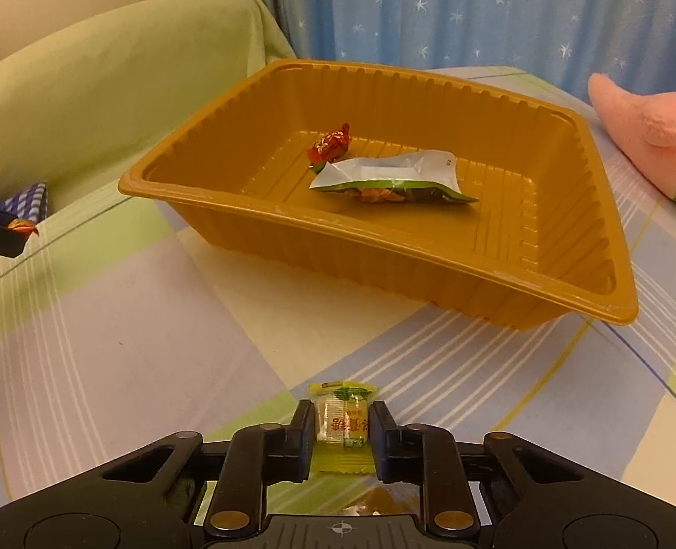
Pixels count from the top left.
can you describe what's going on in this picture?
a black gripper is holding a small yellow-green wrapped item in front of an orange-brown plastic tray with a couple of wrapped things in it. the tray sits on a pastel plaid cloth, with a blue star-patterned curtain behind it. part of something pink and soft-looking shows on the right.

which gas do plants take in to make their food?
carbon dioxide

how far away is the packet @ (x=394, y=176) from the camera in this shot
approximately 24.3 centimeters

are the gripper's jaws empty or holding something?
they're closed around something.

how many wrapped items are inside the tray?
there are two wrapped items in the tray.

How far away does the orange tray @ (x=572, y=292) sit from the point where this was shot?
approximately 13.2 centimeters

